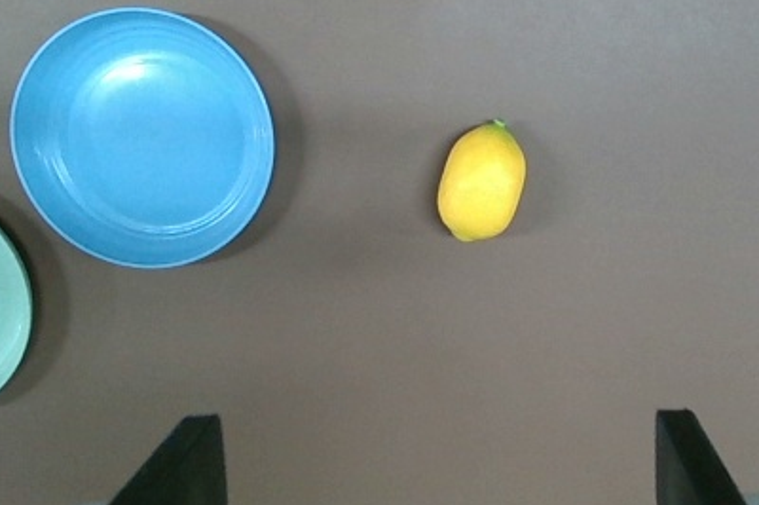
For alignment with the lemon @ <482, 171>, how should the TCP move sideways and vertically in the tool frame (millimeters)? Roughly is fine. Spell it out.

Nine millimetres to the right, five millimetres up

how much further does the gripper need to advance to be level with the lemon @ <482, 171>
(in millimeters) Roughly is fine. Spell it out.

Three hundred sixty-five millimetres

